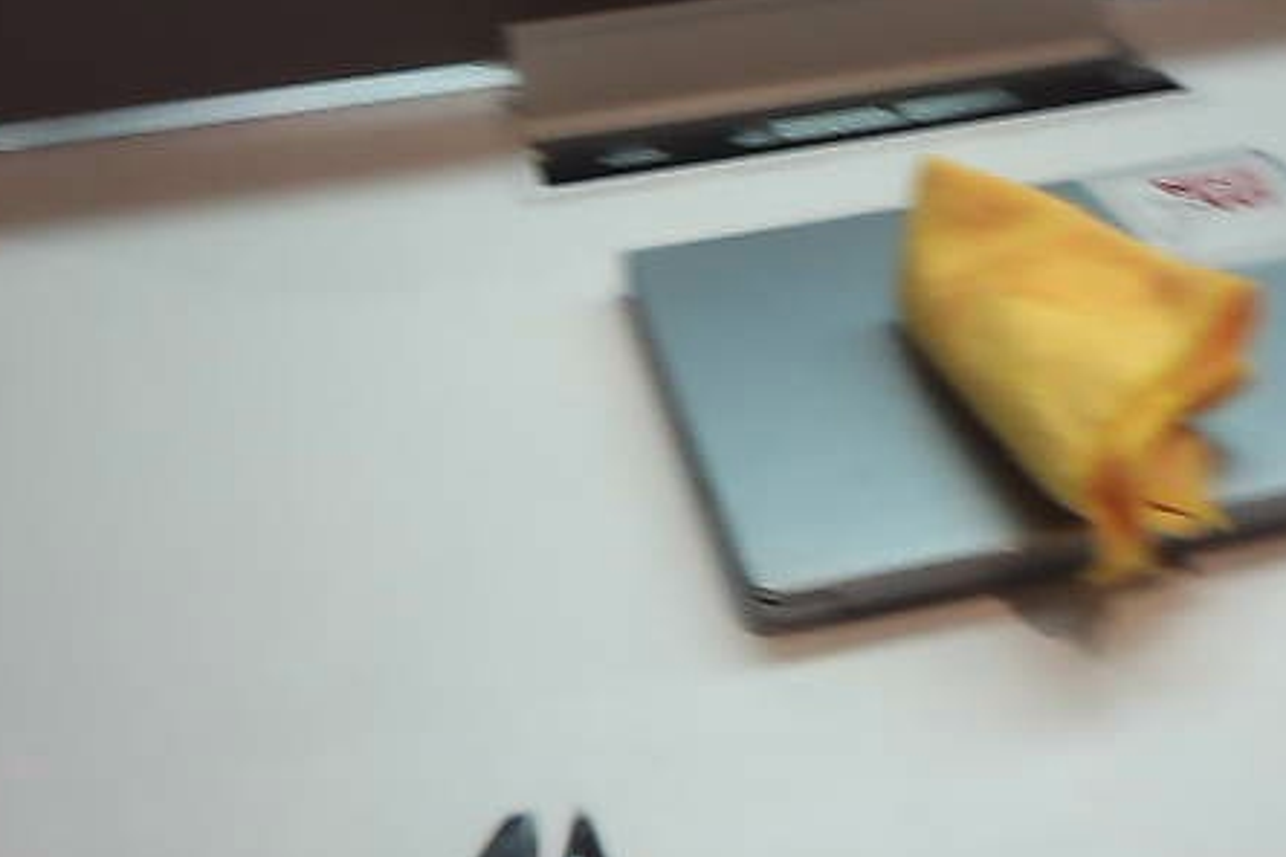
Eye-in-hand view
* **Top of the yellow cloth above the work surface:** 8 cm
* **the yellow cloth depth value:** 43 cm
